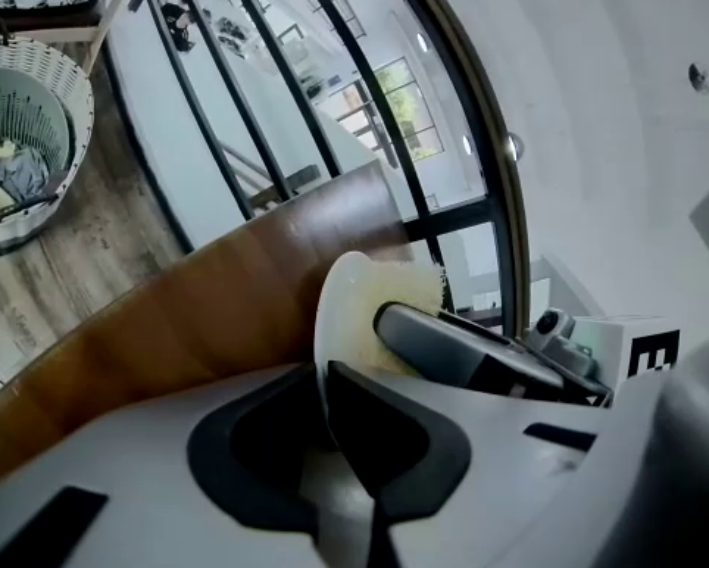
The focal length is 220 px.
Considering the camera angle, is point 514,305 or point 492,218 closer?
point 492,218

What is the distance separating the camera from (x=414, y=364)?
4.74 inches

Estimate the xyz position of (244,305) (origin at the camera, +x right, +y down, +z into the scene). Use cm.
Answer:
(-4.8, 1.0, 9.2)

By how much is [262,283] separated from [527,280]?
679 mm

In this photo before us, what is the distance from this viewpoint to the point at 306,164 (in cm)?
186.0

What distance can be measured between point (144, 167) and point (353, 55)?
710mm

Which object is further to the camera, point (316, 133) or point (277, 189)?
point (277, 189)

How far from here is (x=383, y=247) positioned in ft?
0.978

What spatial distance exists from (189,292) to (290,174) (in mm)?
2097

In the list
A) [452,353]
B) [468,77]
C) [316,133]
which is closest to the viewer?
[452,353]

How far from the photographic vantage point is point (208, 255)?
7.8cm

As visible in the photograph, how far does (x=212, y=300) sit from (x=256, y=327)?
2.5 cm

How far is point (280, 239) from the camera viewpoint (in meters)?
0.116

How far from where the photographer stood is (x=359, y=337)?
0.133m

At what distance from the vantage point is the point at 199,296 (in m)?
0.073

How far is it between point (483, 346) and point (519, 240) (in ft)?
1.752

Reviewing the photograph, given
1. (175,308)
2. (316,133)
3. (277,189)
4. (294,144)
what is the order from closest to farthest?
(175,308) < (316,133) < (277,189) < (294,144)

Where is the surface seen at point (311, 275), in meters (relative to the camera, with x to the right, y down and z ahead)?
(-0.027, -0.005, 0.136)

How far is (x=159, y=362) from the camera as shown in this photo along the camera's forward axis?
0.191 ft

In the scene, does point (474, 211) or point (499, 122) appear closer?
point (499, 122)

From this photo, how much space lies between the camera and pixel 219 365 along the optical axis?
0.253ft

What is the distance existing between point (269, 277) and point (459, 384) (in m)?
0.109

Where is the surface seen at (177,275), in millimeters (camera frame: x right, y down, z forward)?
(-64, -1, 66)
